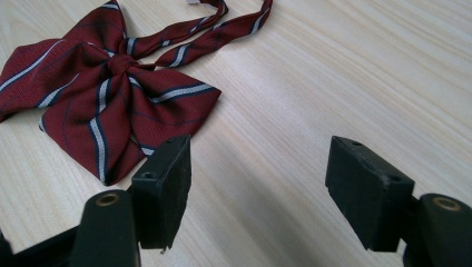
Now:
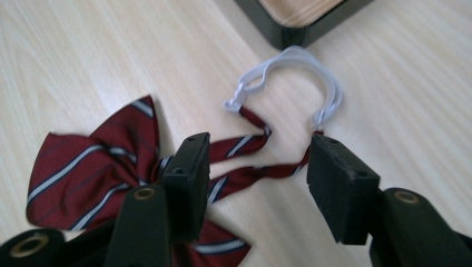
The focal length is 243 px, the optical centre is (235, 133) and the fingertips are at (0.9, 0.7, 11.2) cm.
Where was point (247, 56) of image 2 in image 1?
out of view
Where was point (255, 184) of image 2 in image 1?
[219, 51]
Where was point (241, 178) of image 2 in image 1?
[205, 42]
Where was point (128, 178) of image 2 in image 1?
[97, 53]
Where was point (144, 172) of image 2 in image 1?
[111, 45]
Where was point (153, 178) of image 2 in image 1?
[121, 50]
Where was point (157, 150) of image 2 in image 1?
[124, 33]
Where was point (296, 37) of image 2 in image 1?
out of view
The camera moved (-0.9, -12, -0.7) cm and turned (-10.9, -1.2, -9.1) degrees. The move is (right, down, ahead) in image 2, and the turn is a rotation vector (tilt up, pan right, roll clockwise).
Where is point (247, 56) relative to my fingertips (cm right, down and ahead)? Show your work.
Same point in image 1: out of view, so can't triangulate
Depth by eye ≈ 17.5 cm
Right of the camera = (x - centre x) * depth / focal length = (247 - 235) * 17.5 / 243 = 0.9 cm
Down from the camera = (y - centre y) * depth / focal length = (56 - 133) * 17.5 / 243 = -5.5 cm
Offset = (right, down, depth) - fingertips = (0.9, -5.5, 17.5) - (0.9, 0.7, 11.2) = (0.0, -6.2, 6.3) cm
Is that point where the fingertips would close? no
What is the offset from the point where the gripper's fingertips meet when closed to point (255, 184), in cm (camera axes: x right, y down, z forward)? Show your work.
Same point in image 1: (219, 51)
Lens distortion: small
With the camera's turn undone = (219, 51) rotated by (10.9, 1.2, 9.1) degrees = (241, -6)
Disparity in y = -6 - 184 = -190 px
Pixels from centre = -6 - 133 = -139 px
Depth = (focal length * move down - pixels from centre * move ahead) / disparity = (243 * (-12) - (-139) * (-0.7)) / (-190) = (-2916 - 97.3) / (-190) = -3013.3 / (-190) = 15.9 cm
Right of the camera = (x - centre x) * depth / focal length = (255 - 235) * 15.9 / 243 = 1.3 cm
Down from the camera = (y - centre y) * depth / focal length = (184 - 133) * 15.9 / 243 = 3.3 cm
Offset = (right, down, depth) - fingertips = (1.3, 3.3, 15.9) - (0.9, 0.7, 11.2) = (0.4, 2.6, 4.7) cm
Is that point where the fingertips would close? no
